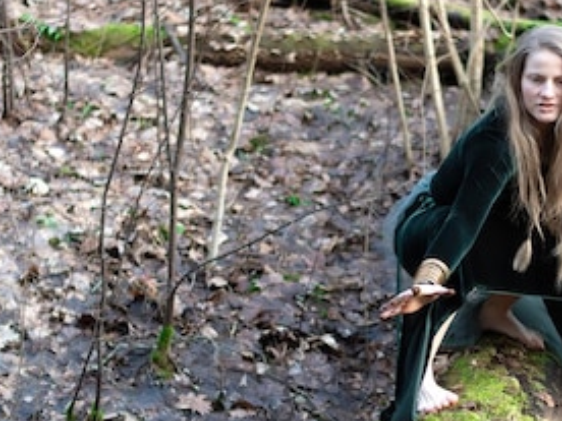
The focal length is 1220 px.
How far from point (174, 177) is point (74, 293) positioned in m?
1.07

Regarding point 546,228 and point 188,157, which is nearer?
point 546,228

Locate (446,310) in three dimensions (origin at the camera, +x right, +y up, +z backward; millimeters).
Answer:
(645, -388, -4720)

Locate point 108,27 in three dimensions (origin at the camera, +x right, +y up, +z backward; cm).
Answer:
(-122, 130, -893)

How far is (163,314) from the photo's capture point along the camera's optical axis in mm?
6346

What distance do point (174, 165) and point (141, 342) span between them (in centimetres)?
99

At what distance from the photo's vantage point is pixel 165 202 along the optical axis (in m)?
7.43

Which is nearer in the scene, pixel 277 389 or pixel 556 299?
pixel 556 299

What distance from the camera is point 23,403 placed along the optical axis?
5910 mm

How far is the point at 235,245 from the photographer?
7.15 m

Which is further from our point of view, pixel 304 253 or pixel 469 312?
pixel 304 253

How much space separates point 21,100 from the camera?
26.7 feet

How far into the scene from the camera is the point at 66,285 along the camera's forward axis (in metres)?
6.62

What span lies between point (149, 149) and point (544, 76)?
376cm

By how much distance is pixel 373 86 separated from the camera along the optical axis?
29.3 ft

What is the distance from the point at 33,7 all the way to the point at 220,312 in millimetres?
3427

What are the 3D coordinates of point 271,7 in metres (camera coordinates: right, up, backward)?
(-0.07, 1.57, -9.61)

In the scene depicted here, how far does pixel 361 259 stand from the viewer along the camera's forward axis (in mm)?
7292

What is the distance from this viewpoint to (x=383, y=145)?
8.26 m

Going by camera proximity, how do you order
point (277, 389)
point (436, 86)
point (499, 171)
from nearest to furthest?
1. point (499, 171)
2. point (277, 389)
3. point (436, 86)

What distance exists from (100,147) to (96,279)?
1397 millimetres

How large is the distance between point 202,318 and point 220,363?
36cm

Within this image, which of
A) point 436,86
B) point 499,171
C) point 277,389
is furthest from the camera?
point 436,86
